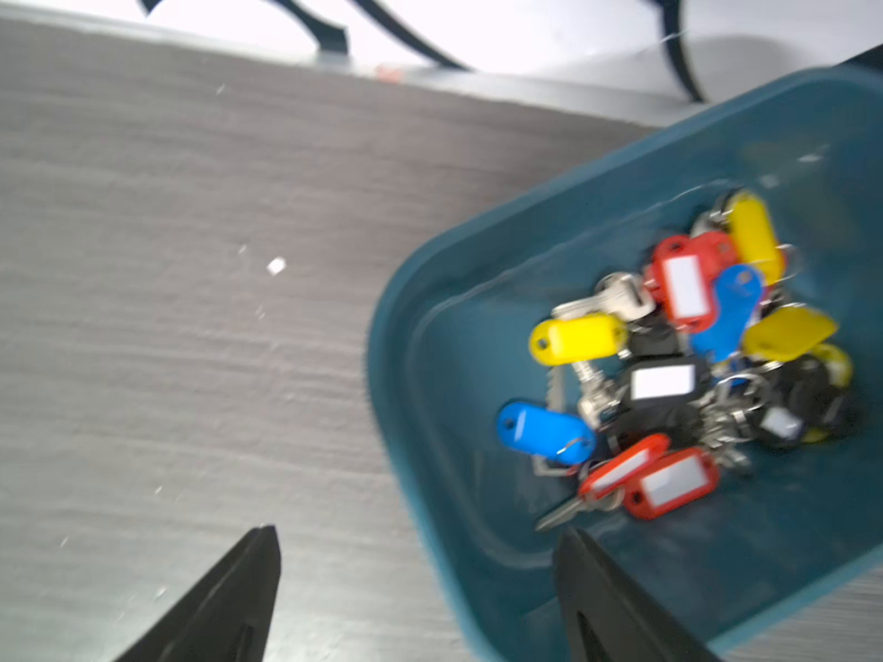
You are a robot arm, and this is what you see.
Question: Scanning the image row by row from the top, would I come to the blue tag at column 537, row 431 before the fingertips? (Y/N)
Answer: Y.

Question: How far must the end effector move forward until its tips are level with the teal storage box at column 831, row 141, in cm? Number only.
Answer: 13.7

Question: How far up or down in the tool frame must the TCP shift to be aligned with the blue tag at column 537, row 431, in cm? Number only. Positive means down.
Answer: +4.2

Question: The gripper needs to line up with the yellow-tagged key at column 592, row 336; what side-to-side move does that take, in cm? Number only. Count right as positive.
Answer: +8.6

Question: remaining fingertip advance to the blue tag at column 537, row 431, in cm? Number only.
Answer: 9.0

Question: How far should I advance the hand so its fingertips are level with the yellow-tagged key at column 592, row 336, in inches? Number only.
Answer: 4.5

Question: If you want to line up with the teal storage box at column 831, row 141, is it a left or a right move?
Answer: right

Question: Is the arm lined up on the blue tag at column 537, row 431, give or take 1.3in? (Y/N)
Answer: N.

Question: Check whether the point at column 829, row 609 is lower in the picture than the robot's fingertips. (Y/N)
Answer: Y.

